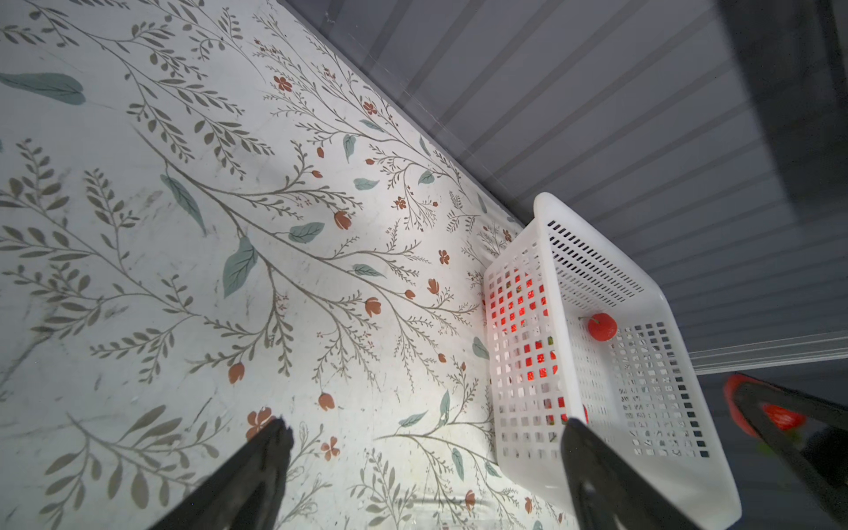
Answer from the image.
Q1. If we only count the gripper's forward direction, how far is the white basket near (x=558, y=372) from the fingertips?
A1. 95 millimeters.

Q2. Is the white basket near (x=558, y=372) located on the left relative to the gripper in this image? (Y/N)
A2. N.

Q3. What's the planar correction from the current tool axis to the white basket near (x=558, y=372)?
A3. Right 96 millimeters, down 73 millimeters.

